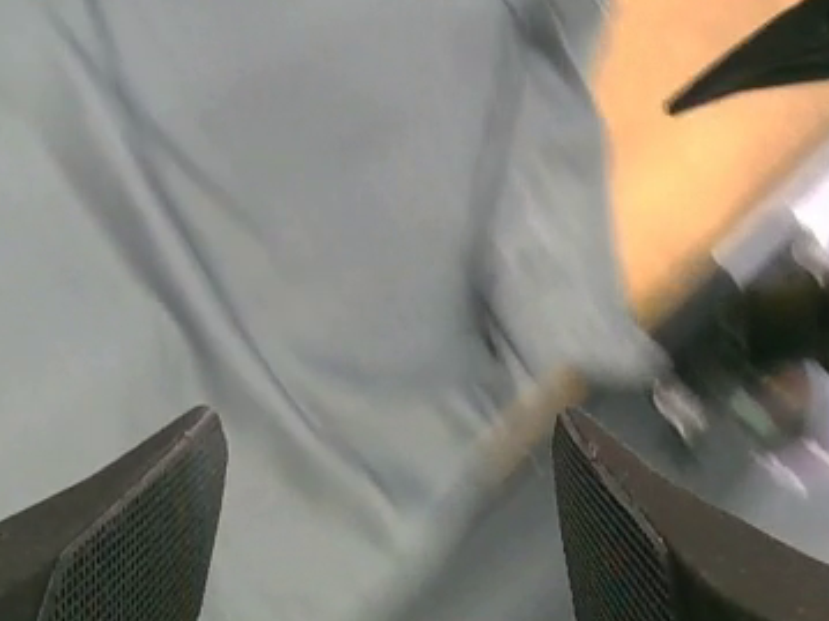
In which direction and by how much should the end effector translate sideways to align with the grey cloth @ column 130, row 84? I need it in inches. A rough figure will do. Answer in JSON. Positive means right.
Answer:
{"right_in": -5}
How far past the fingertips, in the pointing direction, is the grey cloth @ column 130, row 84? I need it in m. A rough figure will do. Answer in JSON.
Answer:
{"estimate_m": 0.24}
